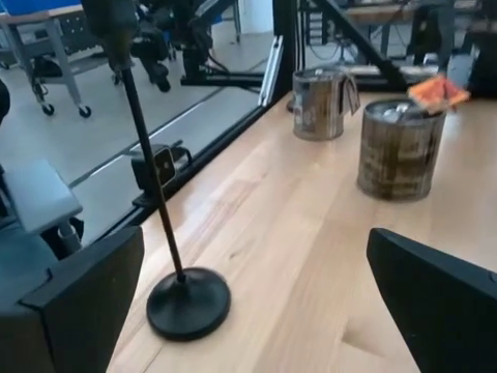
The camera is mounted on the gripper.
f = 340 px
Need depth of the orange tag from the camera.
338 mm
Looking at this picture, how long is the tin can seen at (401, 130)?
108 mm
How far is the tin can seen at (401, 130) located from the orange tag seen at (435, 93)?
67 mm
